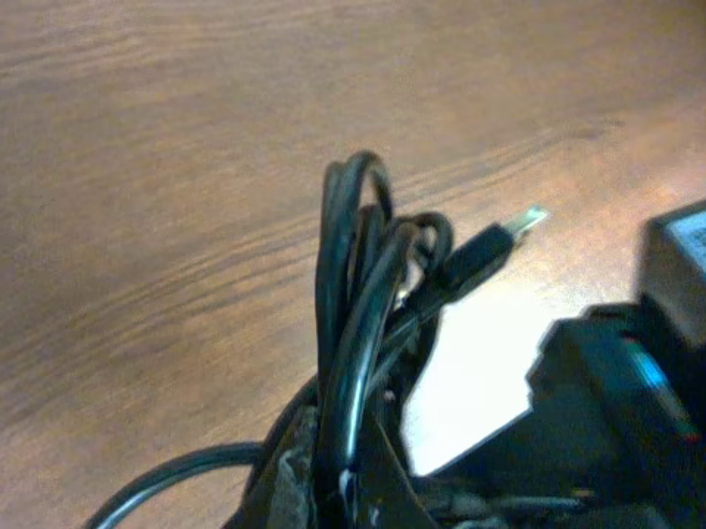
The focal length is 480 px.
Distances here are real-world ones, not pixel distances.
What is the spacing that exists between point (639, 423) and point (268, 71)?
31.3cm

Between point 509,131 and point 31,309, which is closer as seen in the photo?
point 31,309

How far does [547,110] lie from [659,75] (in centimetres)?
21.6

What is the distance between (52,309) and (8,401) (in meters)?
0.049

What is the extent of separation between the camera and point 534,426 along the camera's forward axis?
0.411 feet

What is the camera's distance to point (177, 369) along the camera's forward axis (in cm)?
27.1

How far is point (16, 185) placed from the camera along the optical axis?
25.6 centimetres

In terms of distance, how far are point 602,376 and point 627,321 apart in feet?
0.071

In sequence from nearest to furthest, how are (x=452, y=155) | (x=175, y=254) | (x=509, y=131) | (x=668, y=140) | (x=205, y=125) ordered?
(x=175, y=254) < (x=205, y=125) < (x=452, y=155) < (x=509, y=131) < (x=668, y=140)

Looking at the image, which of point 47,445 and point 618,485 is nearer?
point 618,485

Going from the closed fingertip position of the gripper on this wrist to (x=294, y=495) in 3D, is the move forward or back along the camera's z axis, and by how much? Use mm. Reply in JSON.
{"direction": "back", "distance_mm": 34}

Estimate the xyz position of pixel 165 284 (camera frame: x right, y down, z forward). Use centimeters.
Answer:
(-11.0, 1.2, 27.8)

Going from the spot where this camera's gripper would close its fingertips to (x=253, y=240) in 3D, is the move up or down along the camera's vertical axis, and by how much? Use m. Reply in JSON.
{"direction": "up", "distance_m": 0.050}

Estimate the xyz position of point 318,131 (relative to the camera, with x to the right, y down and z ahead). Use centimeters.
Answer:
(-2.5, -9.6, 34.5)

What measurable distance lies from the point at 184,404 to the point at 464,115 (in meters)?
0.316

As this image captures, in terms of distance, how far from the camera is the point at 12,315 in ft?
0.794

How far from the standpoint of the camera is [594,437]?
11.8 centimetres

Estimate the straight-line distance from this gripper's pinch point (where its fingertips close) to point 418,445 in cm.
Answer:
25.2

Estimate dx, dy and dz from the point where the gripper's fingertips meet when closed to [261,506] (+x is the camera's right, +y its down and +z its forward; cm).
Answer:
(-0.9, -0.3, -3.5)

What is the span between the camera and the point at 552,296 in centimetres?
41.0

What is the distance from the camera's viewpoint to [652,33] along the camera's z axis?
22.75 inches

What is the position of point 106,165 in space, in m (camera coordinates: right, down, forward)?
(-0.145, -0.058, 0.278)

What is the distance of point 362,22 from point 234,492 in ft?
1.162

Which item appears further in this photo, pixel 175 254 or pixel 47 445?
pixel 175 254

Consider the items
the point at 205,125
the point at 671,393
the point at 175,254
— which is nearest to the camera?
the point at 671,393

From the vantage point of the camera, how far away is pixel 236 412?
0.280 metres

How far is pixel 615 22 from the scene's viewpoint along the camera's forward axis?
547 mm
